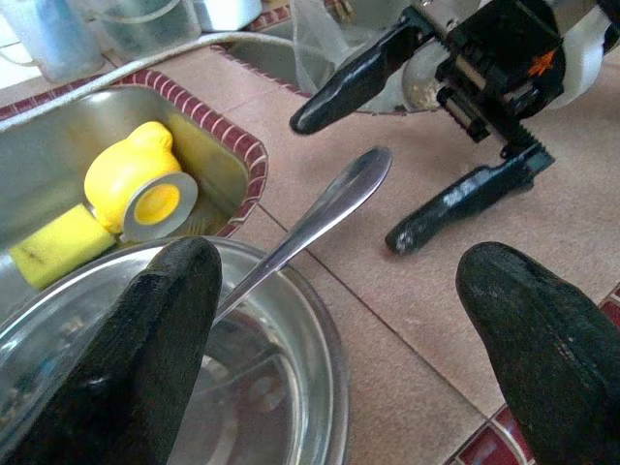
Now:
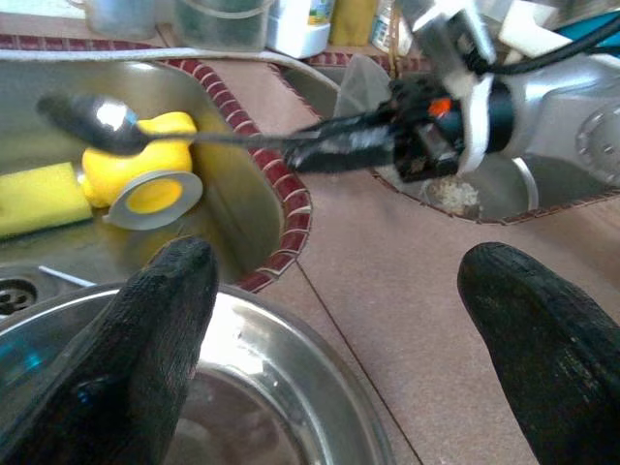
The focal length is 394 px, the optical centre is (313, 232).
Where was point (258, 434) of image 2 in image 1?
[242, 346]
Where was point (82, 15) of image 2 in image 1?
[38, 72]
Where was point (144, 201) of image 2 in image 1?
[152, 212]
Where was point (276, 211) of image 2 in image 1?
[242, 172]
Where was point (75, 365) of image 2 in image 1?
on the gripper
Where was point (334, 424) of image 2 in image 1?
[295, 317]
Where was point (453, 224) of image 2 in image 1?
[407, 120]
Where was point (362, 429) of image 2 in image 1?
[308, 309]
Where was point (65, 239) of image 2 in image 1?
hidden
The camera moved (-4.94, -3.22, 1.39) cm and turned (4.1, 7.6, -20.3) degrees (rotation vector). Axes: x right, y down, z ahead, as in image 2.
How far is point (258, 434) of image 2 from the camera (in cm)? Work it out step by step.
Match in image 1: (242, 346)
Lens distortion: small
Corrected for the turn = (242, 346) rotated by (-4.1, -7.6, 20.3) degrees = (142, 338)
Disparity in x = 142 − 258 = -116 px
Pixels from centre = 142 − 313 = -171 px
Depth = (focal length × move right − pixels from centre × move ahead) ÷ disparity = (394 × (-4.94) − (-171) × 1.39) ÷ (-116) = (-1946.36 − (-237.69)) ÷ (-116) = -1708.67 ÷ (-116) = 14.7 cm
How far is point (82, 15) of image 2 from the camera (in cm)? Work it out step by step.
Match in image 1: (38, 72)
Lens distortion: small
Corrected for the turn = (38, 72) rotated by (-4.1, -7.6, 20.3) degrees = (41, -9)
Disparity in x = 41 − 82 = -41 px
Pixels from centre = 41 − 313 = -272 px
Depth = (focal length × move right − pixels from centre × move ahead) ÷ disparity = (394 × (-4.94) − (-272) × 1.39) ÷ (-41) = (-1946.36 − (-378.08)) ÷ (-41) = -1568.28 ÷ (-41) = 38.3 cm
